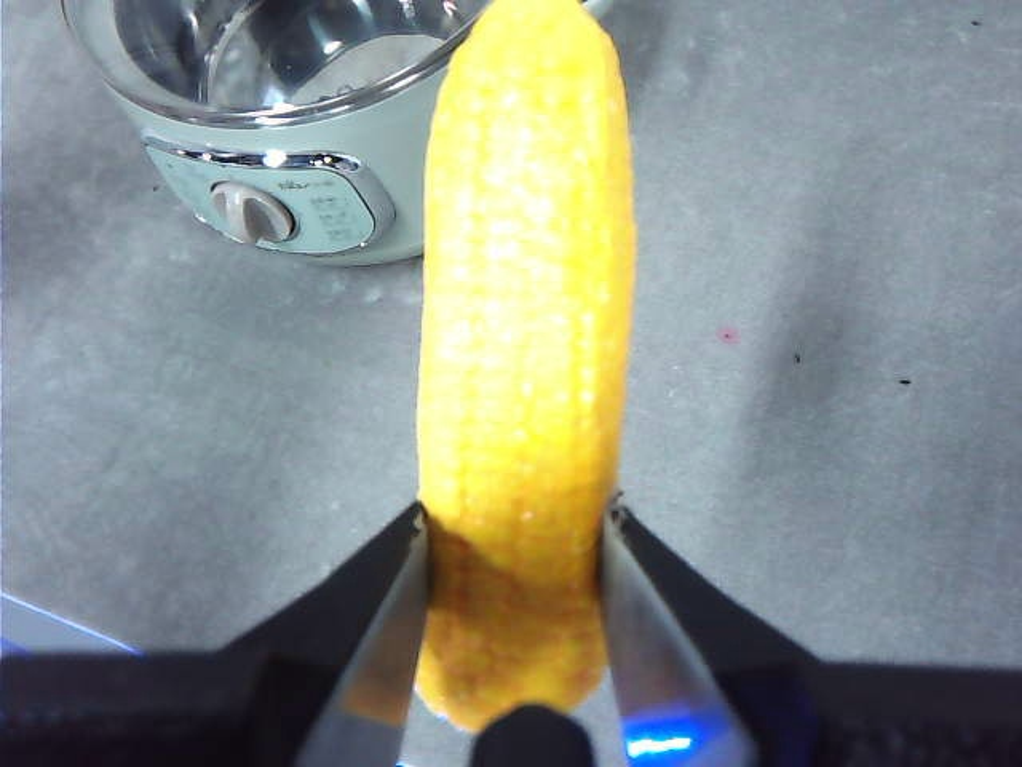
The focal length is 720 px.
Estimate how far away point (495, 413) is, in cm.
11.4
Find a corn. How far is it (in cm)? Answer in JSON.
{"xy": [526, 342], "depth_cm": 11.2}
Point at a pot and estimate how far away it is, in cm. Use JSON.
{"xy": [273, 144], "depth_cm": 31.1}
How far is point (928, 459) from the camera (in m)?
0.351
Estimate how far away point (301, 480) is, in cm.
38.5
